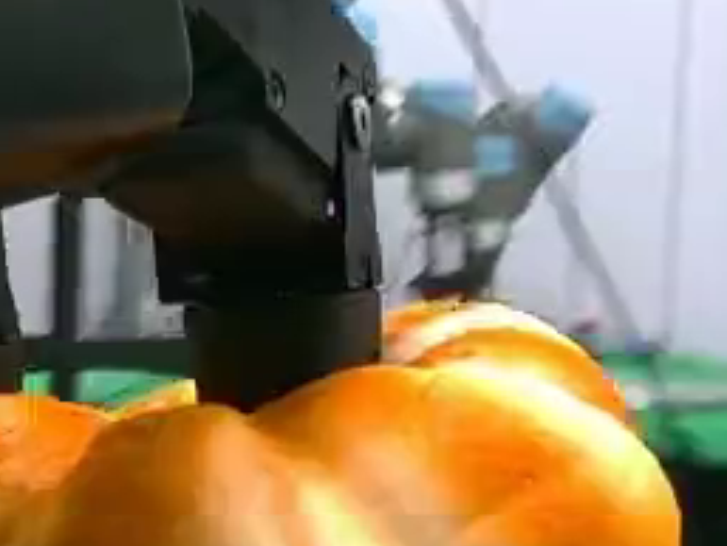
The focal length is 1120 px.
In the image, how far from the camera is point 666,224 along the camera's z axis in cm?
218.7

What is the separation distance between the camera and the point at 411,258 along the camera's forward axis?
1.364 metres

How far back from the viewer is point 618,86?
2170mm

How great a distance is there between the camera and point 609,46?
7.102 ft

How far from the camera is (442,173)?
132.6 centimetres

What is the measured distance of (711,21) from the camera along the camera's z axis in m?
2.195

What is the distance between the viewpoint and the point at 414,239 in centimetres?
136.1
